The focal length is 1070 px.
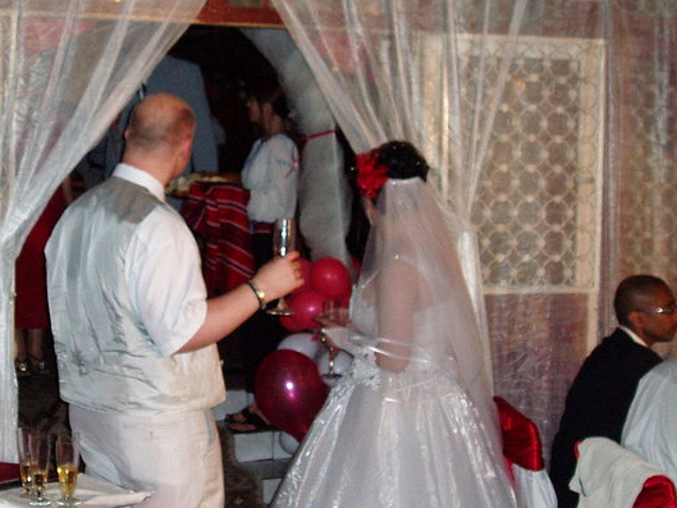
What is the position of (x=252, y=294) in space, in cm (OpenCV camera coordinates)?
(-22, 10, 273)

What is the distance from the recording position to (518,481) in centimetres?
366

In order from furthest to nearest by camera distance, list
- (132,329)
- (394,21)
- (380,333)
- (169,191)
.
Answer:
(169,191) > (394,21) > (380,333) > (132,329)

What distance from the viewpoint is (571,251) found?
180 inches

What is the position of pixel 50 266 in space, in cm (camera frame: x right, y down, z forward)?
(-80, 4, 292)

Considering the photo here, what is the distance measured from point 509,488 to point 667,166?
1849 mm

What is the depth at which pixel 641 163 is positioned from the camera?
466cm

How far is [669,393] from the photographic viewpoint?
308cm

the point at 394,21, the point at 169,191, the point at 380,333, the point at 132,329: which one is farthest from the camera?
the point at 169,191

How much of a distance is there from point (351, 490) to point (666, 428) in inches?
36.8

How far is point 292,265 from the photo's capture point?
2832 mm

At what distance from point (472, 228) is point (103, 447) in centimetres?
197

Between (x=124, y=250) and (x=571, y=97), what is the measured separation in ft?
8.10

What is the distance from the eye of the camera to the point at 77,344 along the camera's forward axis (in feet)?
9.31

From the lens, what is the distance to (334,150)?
5.95m

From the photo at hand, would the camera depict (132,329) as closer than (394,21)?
Yes

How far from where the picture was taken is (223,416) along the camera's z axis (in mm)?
5604

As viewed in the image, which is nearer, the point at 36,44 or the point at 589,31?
the point at 36,44

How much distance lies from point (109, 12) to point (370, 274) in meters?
1.27

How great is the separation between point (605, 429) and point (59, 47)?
7.15 ft

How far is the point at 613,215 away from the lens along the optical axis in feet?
15.0

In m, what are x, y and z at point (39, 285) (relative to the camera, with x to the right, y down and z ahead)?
(-1.60, 0.17, 5.58)

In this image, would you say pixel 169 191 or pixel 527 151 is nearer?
pixel 527 151
